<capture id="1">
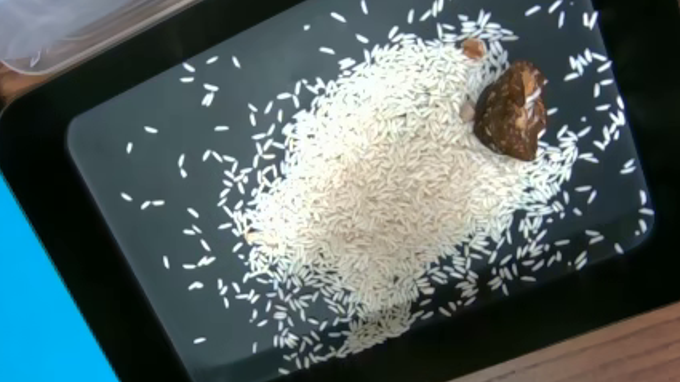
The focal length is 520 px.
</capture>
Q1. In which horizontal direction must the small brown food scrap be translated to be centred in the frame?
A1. left

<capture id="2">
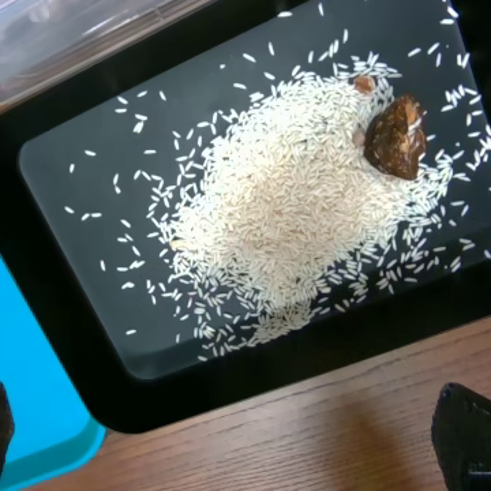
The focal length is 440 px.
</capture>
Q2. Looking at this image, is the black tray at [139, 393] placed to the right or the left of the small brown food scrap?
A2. left

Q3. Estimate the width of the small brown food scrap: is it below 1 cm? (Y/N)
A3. N

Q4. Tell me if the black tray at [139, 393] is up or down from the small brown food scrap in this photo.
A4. down

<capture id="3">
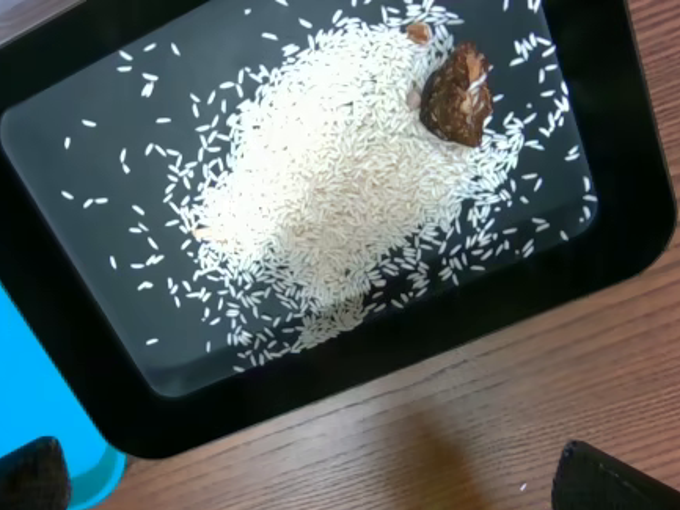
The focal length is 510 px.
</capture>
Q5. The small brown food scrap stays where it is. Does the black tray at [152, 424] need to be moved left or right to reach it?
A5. right

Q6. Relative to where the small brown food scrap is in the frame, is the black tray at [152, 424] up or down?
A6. down

